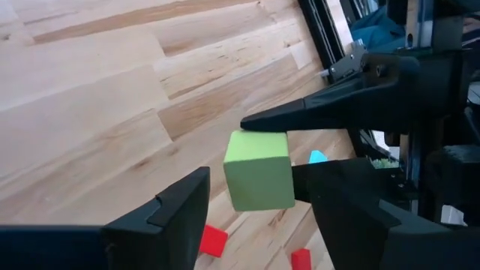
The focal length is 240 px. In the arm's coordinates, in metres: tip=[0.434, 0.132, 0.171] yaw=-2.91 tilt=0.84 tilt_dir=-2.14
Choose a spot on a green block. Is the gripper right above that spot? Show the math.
Green block: at (257, 165)
Going straight down, the gripper lands at: (249, 180)
Error right in the picture ~ 0.001 m
Error up in the picture ~ 0.007 m
Picture right, in the arm's axes = (cos(yaw), sin(yaw)) = (cos(-2.91), sin(-2.91)) = (-0.973, -0.230)
Picture up, in the arm's axes = (-sin(yaw), cos(yaw)) = (0.230, -0.973)
Move = error right * picture right + error up * picture up = 0.001 * (-0.973, -0.230) + 0.007 * (0.230, -0.973) = (0.001, -0.007) m
New position = tip + move = (0.434, 0.132) + (0.001, -0.007) = (0.435, 0.125) m
Distance to move = sqrt(0.001**2 + (-0.007)**2) = 0.007 m
Lined up (within 0.02 m)? 0.007 < 0.02, so yes
